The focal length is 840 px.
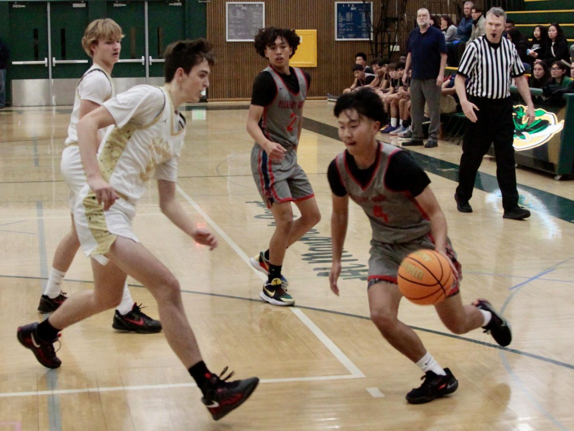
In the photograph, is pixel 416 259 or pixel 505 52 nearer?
pixel 416 259

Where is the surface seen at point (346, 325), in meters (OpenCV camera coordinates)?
(0.35, 0.65, 5.00)

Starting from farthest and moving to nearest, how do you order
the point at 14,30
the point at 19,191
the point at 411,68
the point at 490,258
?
1. the point at 14,30
2. the point at 411,68
3. the point at 19,191
4. the point at 490,258

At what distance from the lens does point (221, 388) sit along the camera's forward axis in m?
3.60

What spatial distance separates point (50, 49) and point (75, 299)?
18.3 metres

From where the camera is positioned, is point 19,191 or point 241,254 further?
point 19,191

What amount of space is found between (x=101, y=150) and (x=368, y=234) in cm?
401

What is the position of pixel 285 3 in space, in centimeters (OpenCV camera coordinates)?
(-5, -553, 2203)

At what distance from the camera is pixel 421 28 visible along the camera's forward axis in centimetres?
1266

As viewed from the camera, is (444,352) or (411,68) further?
(411,68)

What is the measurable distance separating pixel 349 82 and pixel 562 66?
12.1 meters

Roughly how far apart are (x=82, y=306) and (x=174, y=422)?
772 mm

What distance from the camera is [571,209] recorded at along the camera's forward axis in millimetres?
8462

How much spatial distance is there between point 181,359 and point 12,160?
916cm

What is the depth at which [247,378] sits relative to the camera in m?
3.79

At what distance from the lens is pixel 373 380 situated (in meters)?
4.14

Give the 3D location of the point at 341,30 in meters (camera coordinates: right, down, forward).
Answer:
(1.44, -4.92, 22.44)

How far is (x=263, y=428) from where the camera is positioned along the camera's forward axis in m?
3.63

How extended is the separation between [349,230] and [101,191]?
14.4 ft

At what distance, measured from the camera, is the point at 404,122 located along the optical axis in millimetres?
14710

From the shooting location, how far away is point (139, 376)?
4.21 m

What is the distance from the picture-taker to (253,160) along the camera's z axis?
5.57 meters

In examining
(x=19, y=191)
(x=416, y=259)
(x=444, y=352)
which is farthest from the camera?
(x=19, y=191)
